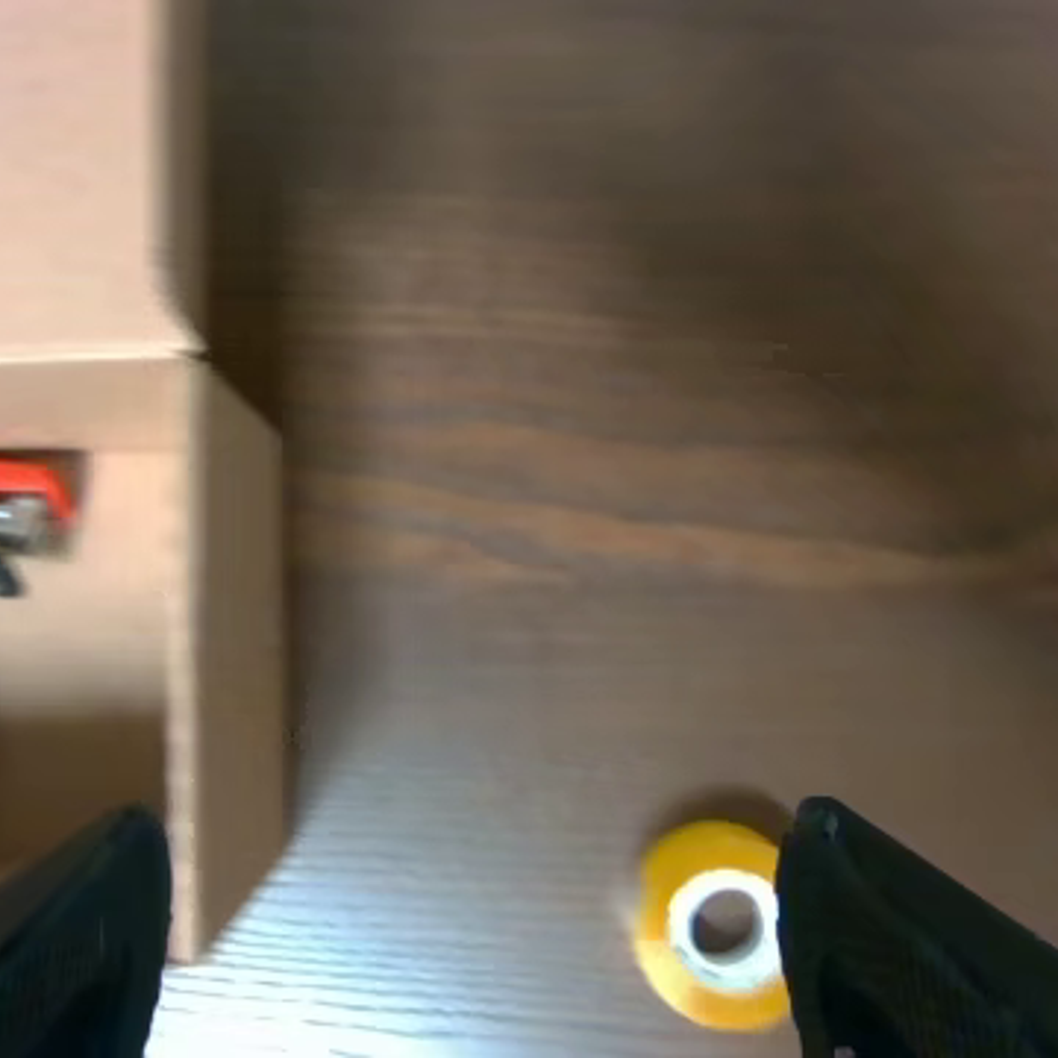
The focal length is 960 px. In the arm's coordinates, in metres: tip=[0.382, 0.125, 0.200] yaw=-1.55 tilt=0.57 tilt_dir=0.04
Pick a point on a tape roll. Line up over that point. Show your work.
Tape roll: at (715, 856)
Where the gripper would land: (473, 730)
Gap right in the picture: about 0.072 m
Gap up in the picture: about -0.036 m
Picture right, in the arm's axes = (cos(yaw), sin(yaw)) = (cos(-1.55), sin(-1.55)) = (0.021, -1.000)
Picture up, in the arm's axes = (-sin(yaw), cos(yaw)) = (1.000, 0.021)
Move = gap right * picture right + gap up * picture up = 0.072 * (0.021, -1.000) + (-0.036) * (1.000, 0.021) = (-0.034, -0.073) m
Target = tip + move = (0.382, 0.125) + (-0.034, -0.073) = (0.348, 0.052) m
Length of the move = sqrt((-0.034)^2 + (-0.073)^2) = 0.081 m
Lined up already (within 0.02 m)? 0.081 >= 0.02, so no
